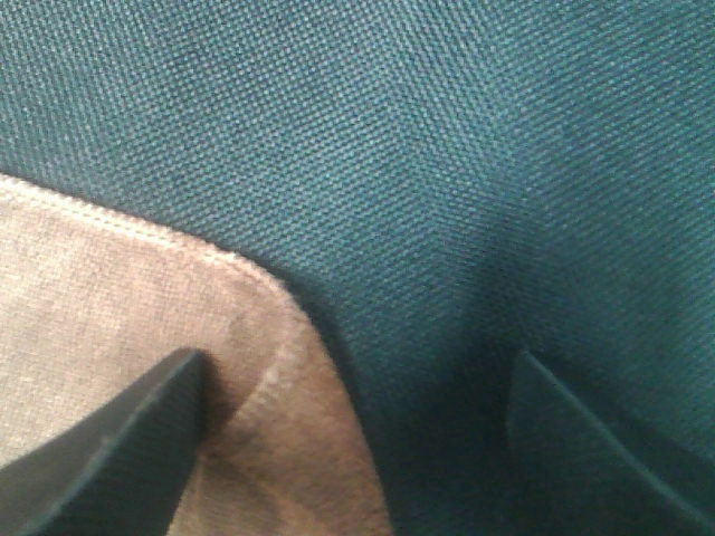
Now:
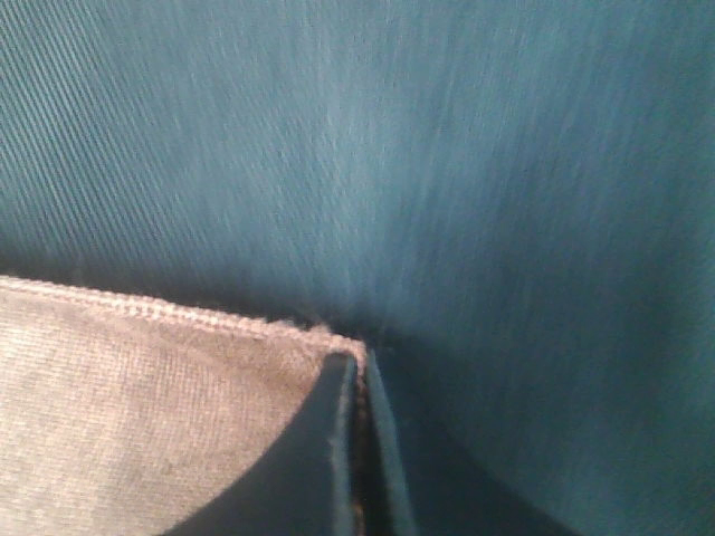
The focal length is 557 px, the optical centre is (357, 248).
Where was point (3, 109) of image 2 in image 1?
out of view
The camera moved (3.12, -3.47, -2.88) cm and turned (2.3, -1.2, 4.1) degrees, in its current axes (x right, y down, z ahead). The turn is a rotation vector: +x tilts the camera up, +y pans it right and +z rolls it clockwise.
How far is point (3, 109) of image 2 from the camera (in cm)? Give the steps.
In image 1: out of view, so can't triangulate
Estimated depth ≈ 12.3 cm
